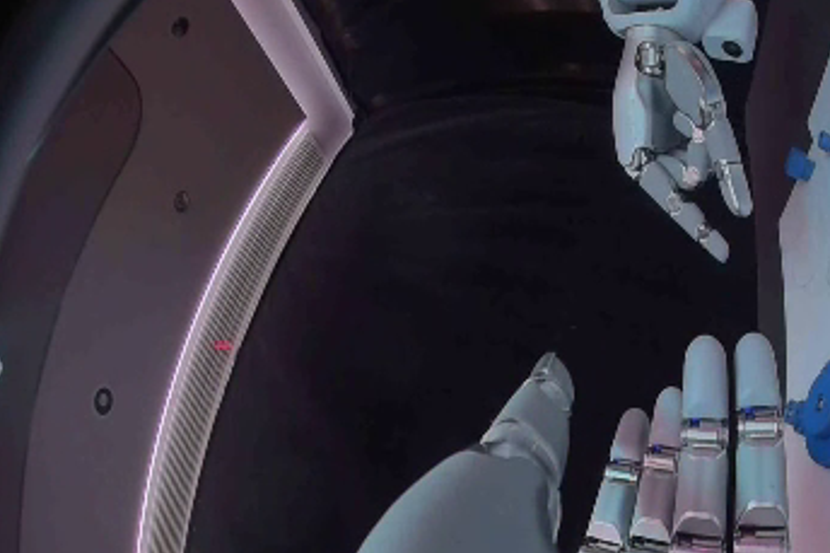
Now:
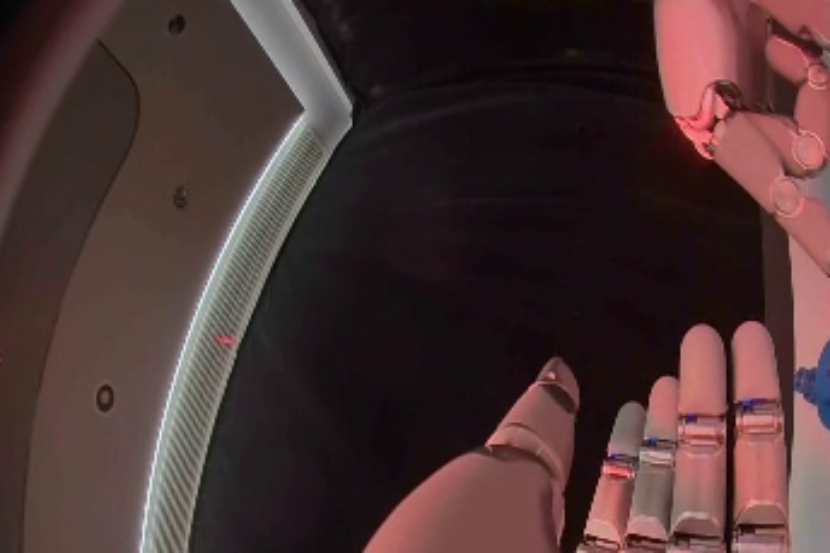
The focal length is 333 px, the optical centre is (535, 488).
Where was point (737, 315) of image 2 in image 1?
[736, 330]
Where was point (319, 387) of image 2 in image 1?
[317, 396]
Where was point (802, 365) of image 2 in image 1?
[792, 397]
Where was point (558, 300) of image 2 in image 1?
[555, 316]
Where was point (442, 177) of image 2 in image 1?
[442, 188]
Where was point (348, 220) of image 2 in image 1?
[348, 229]
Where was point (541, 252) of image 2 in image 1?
[539, 267]
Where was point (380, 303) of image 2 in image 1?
[378, 313]
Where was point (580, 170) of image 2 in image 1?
[579, 185]
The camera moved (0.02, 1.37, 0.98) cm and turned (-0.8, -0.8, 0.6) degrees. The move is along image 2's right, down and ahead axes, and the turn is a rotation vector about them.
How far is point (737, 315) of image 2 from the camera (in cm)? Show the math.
In image 1: (736, 330)
Lens distortion: too large to triangulate
Depth ≈ 56.1 cm
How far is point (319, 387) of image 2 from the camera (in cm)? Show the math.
In image 1: (317, 396)
Lens distortion: too large to triangulate
Depth ≈ 77.2 cm
